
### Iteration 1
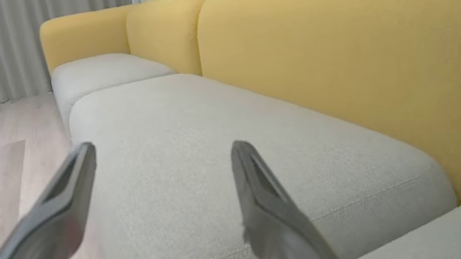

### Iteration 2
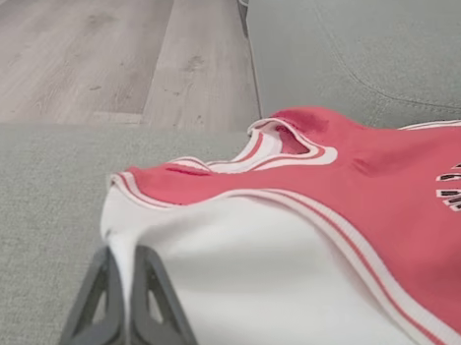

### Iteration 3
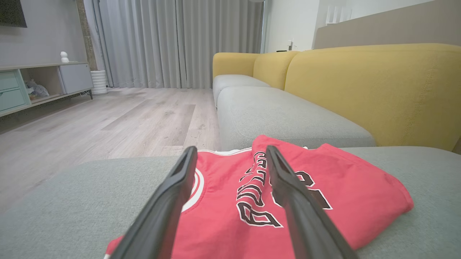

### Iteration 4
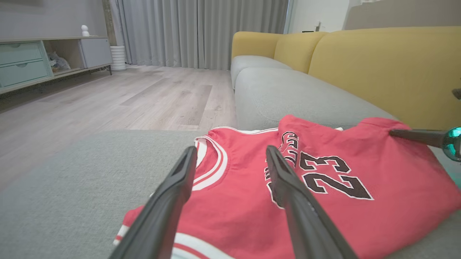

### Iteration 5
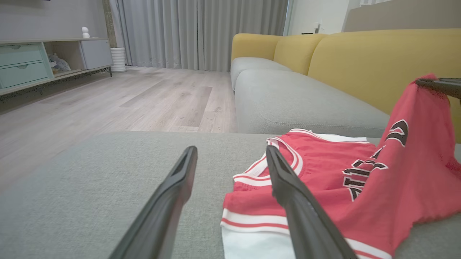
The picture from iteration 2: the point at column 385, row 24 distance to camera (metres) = 0.685
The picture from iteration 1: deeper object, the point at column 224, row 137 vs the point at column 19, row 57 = point at column 19, row 57
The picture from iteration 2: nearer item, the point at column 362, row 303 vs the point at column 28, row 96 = point at column 362, row 303
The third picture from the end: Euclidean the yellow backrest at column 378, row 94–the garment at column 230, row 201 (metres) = 0.799
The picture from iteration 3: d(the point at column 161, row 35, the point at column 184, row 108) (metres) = 1.842
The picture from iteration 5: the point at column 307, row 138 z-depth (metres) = 0.358
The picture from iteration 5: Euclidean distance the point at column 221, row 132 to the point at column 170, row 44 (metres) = 2.778
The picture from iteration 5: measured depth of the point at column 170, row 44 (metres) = 3.152
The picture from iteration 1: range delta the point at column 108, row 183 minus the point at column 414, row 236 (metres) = 0.204
